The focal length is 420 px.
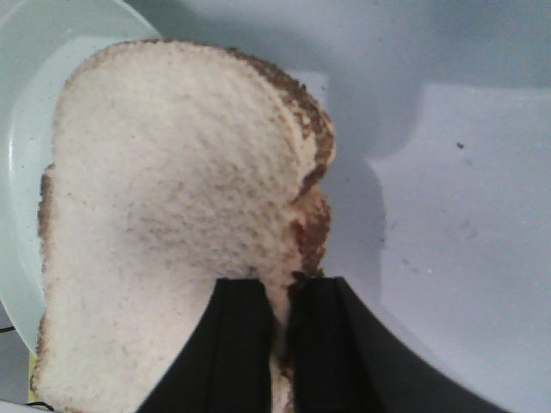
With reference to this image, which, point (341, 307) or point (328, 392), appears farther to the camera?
point (341, 307)

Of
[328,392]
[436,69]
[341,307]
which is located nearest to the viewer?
[328,392]

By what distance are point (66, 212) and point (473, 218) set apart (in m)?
0.136

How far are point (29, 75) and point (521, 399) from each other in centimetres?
25.3

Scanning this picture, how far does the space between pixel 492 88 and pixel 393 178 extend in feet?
0.120

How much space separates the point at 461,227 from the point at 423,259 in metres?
0.015

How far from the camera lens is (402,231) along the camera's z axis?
13.4cm

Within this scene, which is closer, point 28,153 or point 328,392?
point 328,392

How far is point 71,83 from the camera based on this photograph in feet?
0.467

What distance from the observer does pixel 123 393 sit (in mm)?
152

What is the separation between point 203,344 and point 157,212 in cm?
5.5

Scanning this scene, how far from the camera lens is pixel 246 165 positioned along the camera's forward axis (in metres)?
0.110

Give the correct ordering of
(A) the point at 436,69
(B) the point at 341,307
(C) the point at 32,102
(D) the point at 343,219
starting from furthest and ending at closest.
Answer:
(C) the point at 32,102, (D) the point at 343,219, (A) the point at 436,69, (B) the point at 341,307

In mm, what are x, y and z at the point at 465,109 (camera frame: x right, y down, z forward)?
(54, -24, 120)

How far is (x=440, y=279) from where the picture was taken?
0.130 meters

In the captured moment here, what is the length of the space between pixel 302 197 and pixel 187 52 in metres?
0.050

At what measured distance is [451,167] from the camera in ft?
0.408

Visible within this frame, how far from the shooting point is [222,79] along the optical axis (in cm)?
10.9

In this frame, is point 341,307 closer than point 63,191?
Yes

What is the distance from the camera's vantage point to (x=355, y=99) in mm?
137

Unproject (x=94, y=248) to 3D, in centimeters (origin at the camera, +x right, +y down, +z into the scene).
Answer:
(-6.2, 1.8, 14.9)

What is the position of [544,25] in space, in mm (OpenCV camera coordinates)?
(69, -43, 108)

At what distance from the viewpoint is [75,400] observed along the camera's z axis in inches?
6.68
